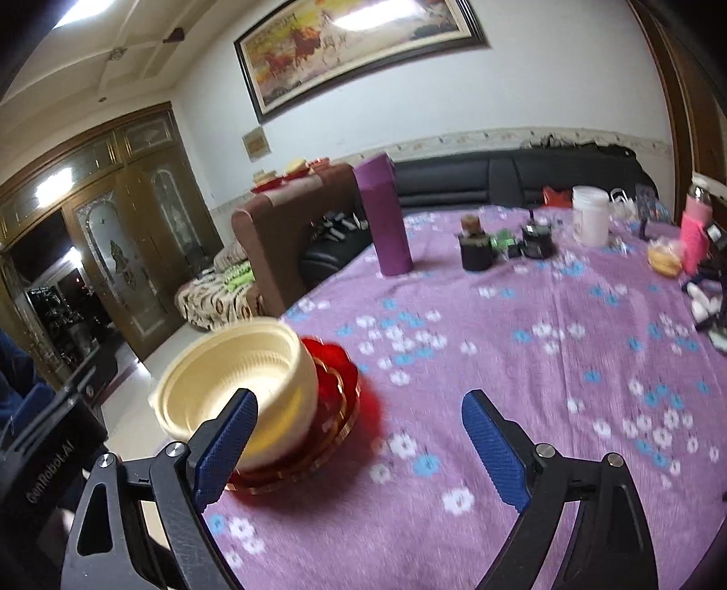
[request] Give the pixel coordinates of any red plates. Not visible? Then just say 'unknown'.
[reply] (336, 390)
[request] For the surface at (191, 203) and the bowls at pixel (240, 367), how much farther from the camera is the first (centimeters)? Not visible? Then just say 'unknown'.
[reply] 241.4 centimeters
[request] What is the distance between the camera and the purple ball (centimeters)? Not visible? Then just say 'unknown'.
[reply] unknown
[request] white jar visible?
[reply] yes
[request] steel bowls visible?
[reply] no
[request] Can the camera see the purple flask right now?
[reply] yes
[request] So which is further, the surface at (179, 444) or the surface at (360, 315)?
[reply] the surface at (360, 315)
